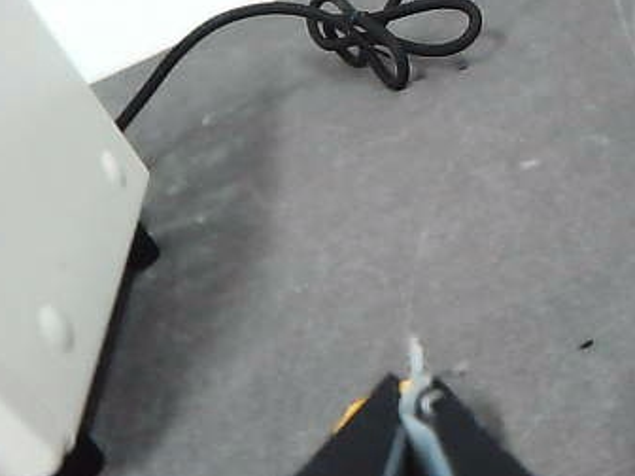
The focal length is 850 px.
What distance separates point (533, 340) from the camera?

Around 0.293 meters.

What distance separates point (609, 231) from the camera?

Around 0.319 meters.

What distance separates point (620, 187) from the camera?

Around 0.336 meters.

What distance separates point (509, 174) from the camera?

Around 0.379 meters.

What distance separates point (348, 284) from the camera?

Around 0.369 meters.

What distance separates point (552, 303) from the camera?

Around 0.303 meters.

